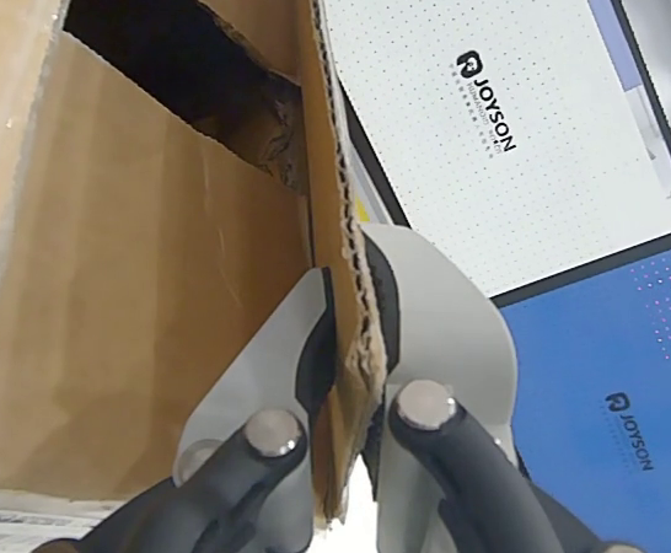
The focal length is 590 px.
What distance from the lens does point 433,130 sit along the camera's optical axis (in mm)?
2317

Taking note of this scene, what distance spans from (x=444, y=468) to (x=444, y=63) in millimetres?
2315

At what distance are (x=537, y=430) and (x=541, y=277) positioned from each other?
697 mm

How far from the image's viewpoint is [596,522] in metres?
2.60

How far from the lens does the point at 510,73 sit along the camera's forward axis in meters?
2.12

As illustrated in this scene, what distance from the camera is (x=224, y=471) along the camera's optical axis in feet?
0.27

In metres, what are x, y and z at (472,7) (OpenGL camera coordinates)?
(0.497, 0.967, -2.094)

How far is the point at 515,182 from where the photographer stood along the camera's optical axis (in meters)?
2.25

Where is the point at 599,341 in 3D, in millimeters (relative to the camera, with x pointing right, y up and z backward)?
(1041, -279, -2325)

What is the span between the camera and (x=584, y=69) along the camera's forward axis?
2018mm

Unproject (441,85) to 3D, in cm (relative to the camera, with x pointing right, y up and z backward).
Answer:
(40.5, 71.6, -224.3)

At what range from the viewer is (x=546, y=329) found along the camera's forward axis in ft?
7.86

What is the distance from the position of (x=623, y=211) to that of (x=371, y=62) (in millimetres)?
1128

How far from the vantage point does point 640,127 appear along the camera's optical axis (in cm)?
200.9

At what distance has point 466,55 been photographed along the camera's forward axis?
2.17 m
